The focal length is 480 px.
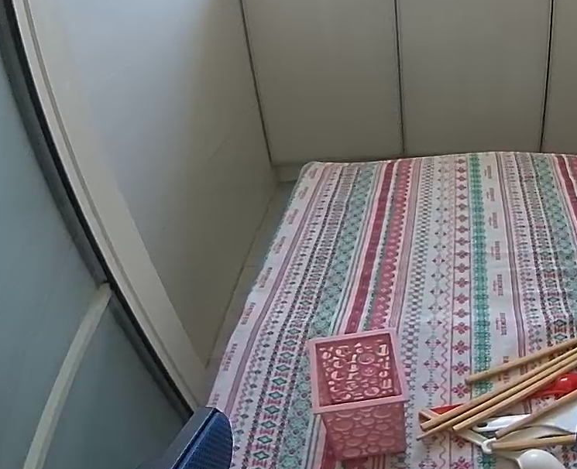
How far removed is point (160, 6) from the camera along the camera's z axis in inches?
31.66

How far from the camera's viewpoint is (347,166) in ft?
2.861

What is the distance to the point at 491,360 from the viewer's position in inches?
18.32

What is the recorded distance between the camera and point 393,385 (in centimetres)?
38.2

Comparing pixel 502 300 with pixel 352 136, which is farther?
pixel 352 136

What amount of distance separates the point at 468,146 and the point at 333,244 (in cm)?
78.7

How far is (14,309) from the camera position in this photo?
0.364 metres

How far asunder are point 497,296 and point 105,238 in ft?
1.525

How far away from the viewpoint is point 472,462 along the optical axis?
0.381 metres

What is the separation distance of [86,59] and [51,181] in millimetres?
287

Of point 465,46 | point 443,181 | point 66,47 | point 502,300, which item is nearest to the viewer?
point 66,47

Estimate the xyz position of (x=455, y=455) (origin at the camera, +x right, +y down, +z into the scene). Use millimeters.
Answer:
(149, 207, 391)

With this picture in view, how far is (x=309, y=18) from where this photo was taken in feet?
3.831

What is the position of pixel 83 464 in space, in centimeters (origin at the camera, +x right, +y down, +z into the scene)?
(-21.9, 21.7, 40.8)

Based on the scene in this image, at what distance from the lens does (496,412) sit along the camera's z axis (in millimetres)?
409

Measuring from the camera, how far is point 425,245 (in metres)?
0.650

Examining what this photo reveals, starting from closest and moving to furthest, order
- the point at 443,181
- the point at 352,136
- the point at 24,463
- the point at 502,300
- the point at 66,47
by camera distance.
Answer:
the point at 24,463
the point at 66,47
the point at 502,300
the point at 443,181
the point at 352,136

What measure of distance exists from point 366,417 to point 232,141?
0.914 meters

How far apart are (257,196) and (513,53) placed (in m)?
0.795

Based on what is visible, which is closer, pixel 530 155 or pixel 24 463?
pixel 24 463

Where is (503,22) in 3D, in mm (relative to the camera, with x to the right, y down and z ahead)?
(514, -561, 1050)

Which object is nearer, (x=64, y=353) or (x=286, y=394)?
(x=64, y=353)

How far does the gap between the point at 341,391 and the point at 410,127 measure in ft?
3.356
